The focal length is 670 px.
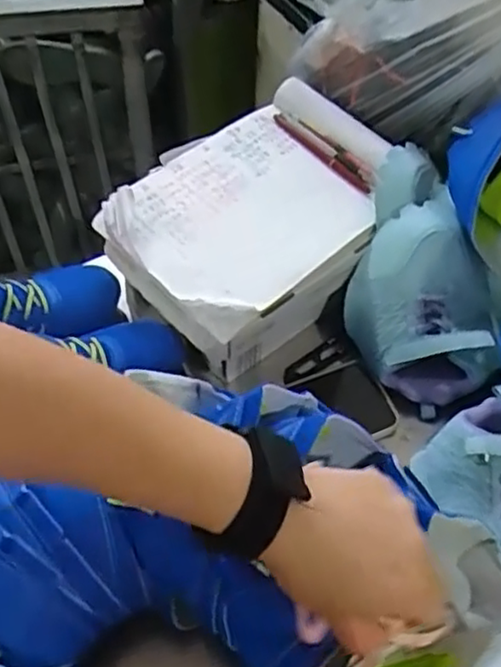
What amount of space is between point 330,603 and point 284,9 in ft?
3.44

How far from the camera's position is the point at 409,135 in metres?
0.69

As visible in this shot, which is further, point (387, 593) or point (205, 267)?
point (205, 267)

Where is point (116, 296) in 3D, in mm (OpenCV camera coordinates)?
(-136, -37, 677)

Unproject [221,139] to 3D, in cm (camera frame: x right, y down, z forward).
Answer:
(-2.9, -19.8, 67.5)

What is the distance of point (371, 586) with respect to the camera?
322 mm

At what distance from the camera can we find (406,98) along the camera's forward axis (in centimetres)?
64.5

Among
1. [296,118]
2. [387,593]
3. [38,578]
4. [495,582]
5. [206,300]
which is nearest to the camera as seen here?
[387,593]

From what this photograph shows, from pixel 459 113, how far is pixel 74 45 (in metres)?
0.65

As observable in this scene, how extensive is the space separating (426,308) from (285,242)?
14.1cm

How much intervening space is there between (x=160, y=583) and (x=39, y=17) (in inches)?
33.40

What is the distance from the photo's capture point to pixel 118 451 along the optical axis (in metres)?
0.30

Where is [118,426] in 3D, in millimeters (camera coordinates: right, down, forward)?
(-59, 41, 299)

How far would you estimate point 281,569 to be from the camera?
13.29 inches

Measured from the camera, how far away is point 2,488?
44.4 cm

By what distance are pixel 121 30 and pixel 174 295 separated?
615 mm

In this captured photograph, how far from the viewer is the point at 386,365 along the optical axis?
615mm

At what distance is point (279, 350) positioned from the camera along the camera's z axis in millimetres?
678

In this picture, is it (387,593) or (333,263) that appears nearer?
(387,593)

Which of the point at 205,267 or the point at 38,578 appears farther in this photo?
the point at 205,267

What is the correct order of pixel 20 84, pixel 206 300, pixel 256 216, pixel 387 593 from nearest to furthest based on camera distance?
pixel 387 593 < pixel 206 300 < pixel 256 216 < pixel 20 84

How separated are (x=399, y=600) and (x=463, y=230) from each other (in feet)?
1.23

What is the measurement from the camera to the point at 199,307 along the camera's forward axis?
56.9 cm
